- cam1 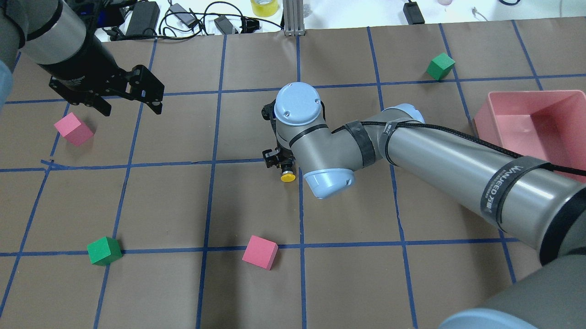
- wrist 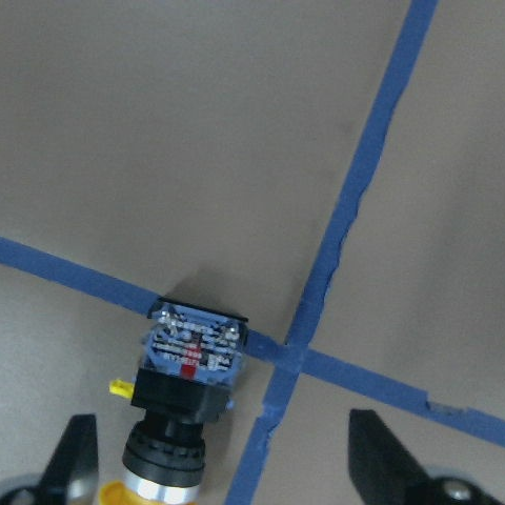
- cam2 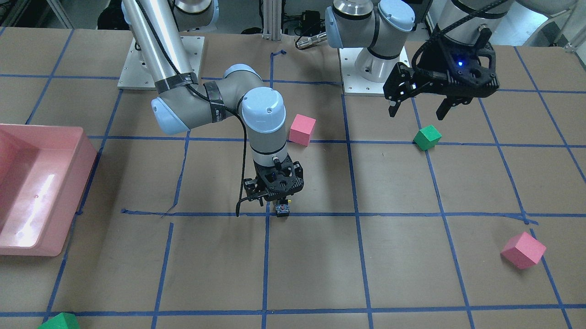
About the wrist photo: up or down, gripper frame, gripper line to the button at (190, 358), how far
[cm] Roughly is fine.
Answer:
2 up
